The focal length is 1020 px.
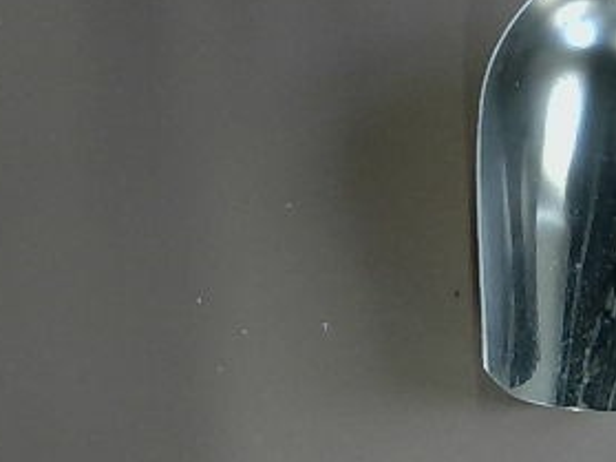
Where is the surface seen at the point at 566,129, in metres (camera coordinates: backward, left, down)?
(-0.314, -0.080, -0.031)

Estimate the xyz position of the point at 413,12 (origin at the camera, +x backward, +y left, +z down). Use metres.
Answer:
(-0.340, -0.035, -0.072)

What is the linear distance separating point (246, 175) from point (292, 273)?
36 millimetres

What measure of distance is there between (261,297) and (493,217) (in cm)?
8.2

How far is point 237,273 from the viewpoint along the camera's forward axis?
34.3 centimetres

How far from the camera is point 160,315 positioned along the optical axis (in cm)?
34.5

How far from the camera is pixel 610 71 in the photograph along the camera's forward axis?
31.0 cm

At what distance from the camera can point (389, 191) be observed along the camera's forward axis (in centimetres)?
34.1

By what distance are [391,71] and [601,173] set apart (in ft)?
0.25

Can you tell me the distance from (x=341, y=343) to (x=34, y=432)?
0.11 meters

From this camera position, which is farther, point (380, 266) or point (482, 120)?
point (380, 266)

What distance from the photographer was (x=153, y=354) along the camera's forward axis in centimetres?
34.5

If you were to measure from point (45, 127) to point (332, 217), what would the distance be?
100mm

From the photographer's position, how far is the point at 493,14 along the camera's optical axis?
33.9 cm

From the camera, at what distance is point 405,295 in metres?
0.34

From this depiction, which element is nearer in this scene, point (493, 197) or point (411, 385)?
point (493, 197)

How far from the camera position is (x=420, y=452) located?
341 mm

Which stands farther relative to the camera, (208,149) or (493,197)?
(208,149)

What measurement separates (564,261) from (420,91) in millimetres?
74

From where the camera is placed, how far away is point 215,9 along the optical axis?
1.124 ft

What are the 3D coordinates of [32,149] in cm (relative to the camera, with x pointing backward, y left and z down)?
(-34.6, 9.2, -2.7)
